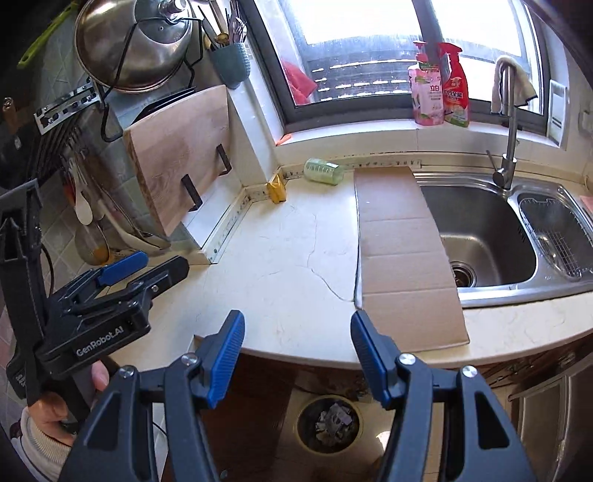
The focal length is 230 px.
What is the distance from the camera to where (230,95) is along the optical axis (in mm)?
451

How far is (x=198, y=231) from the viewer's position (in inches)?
19.98

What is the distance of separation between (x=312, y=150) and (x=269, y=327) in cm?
53.2

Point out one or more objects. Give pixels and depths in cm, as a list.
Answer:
- bin [327, 422]: 74.0 cm

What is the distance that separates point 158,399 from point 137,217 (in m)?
0.556

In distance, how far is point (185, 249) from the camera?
1.741 feet

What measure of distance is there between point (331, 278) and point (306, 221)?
0.182 metres

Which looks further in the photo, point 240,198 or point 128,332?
point 240,198

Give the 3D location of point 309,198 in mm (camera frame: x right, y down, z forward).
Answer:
(32, -153, 600)

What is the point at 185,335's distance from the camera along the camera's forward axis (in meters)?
0.406

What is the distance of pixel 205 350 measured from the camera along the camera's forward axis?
85 millimetres

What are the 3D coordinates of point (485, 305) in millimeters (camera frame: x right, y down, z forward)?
(303, 82, 266)

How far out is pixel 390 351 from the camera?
0.082 meters

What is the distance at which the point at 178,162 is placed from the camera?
1.184ft

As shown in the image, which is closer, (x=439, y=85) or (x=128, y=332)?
(x=128, y=332)

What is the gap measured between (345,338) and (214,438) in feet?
1.539

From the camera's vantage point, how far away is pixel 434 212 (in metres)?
0.573
